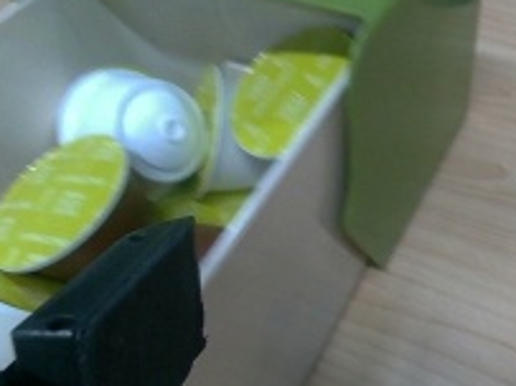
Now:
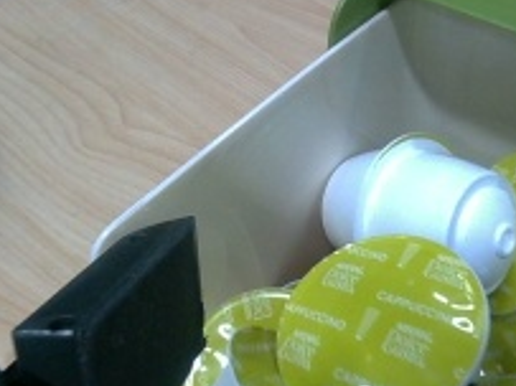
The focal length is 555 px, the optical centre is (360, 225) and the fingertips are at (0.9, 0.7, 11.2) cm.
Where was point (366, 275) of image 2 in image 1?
[54, 169]
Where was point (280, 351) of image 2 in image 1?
out of view
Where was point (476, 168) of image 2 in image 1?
[152, 81]
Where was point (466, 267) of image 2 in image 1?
[118, 146]
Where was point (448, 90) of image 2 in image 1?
[159, 33]
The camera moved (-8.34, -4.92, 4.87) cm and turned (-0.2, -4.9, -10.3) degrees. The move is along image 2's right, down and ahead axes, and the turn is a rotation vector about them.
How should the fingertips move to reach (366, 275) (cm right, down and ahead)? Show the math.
Match in image 1: (54, 169)
Lens distortion: small
Corrected for the turn = (54, 169) rotated by (0.2, 4.9, 10.3) degrees = (127, 122)
Disparity in x = 127 − 366 = -239 px
Pixels from centre = 127 − 360 = -233 px
Depth = (focal length × move right − pixels from centre × move ahead) ÷ disparity = (555 × (-8.34) − (-233) × 4.87) ÷ (-239) = (-4628.7 − (-1134.71)) ÷ (-239) = -3493.99 ÷ (-239) = 14.6 cm
Right of the camera = (x − centre x) × depth ÷ focal length = (366 − 360) × 14.6 ÷ 555 = 0.2 cm
Down from the camera = (y − centre y) × depth ÷ focal length = (275 − 225) × 14.6 ÷ 555 = 1.3 cm
From the fingertips = (right, down, depth) − fingertips = (0.2, 1.3, 14.6) − (0.9, 0.7, 11.2) = (-0.7, 0.6, 3.4) cm
Is that point where the fingertips would close? no
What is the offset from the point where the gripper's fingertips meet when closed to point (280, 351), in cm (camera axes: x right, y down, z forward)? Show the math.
Match in image 1: out of view, so can't triangulate
Depth ≈ 13.8 cm
Right of the camera = (x − centre x) × depth ÷ focal length = (280 − 360) × 13.8 ÷ 555 = -2.0 cm
Down from the camera = (y − centre y) × depth ÷ focal length = (351 − 225) × 13.8 ÷ 555 = 3.1 cm
From the fingertips = (right, down, depth) − fingertips = (-2.0, 3.1, 13.8) − (0.9, 0.7, 11.2) = (-2.9, 2.4, 2.6) cm
Is that point where the fingertips would close? no
